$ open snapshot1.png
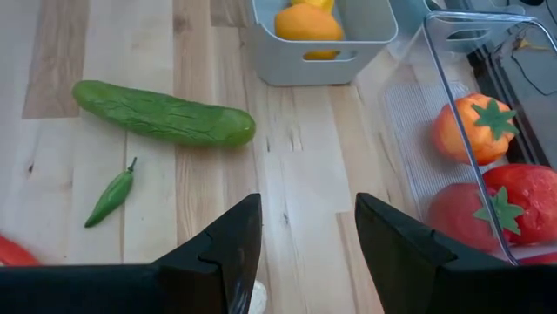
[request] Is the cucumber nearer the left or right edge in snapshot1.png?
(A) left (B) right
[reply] A
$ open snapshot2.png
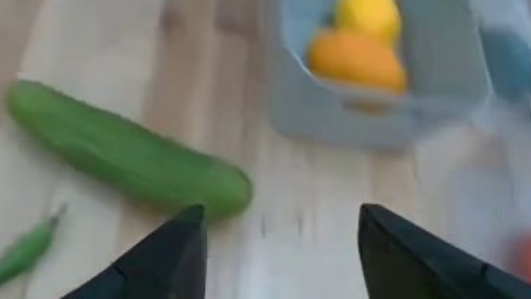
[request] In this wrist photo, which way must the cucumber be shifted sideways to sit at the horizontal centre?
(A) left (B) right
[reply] B
